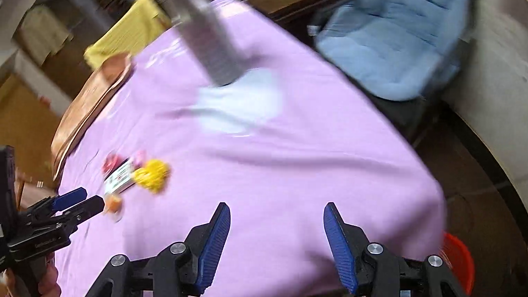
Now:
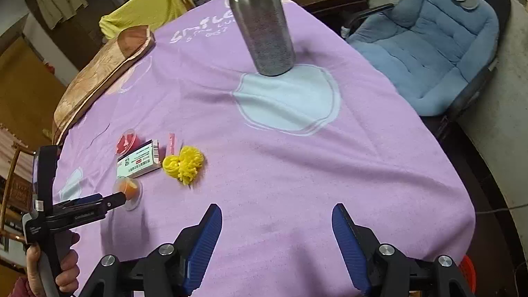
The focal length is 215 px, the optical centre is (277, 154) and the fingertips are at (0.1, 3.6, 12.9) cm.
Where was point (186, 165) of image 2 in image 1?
[152, 175]
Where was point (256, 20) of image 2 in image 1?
[197, 37]
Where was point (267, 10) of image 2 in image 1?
[204, 25]
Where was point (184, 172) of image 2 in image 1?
[151, 182]
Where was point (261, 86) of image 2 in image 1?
[214, 96]
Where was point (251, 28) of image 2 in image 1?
[195, 45]
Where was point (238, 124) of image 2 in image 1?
[194, 134]
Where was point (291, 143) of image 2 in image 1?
[235, 145]
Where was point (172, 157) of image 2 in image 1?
[141, 170]
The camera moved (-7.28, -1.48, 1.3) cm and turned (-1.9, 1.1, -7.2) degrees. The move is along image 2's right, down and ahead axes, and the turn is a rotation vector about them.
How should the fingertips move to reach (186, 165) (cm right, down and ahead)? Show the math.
Same point in image 1: (152, 175)
Lens distortion: too large to triangulate
Estimated depth ≈ 26.0 cm
Right of the camera ≈ -11.7 cm
Down from the camera ≈ 1.4 cm
Offset = (right, down, depth) − fingertips = (-11.7, 1.4, 26.0) − (0.1, 3.6, 12.9) = (-11.8, -2.2, 13.1) cm
Between the fingers? no
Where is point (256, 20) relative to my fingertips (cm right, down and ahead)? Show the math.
Same point in image 1: (197, 37)
Lens distortion: too large to triangulate
Estimated depth ≈ 24.8 cm
Right of the camera ≈ -2.8 cm
Down from the camera ≈ -18.2 cm
Offset = (right, down, depth) − fingertips = (-2.8, -18.2, 24.8) − (0.1, 3.6, 12.9) = (-2.9, -21.8, 11.9) cm
Between the fingers? no
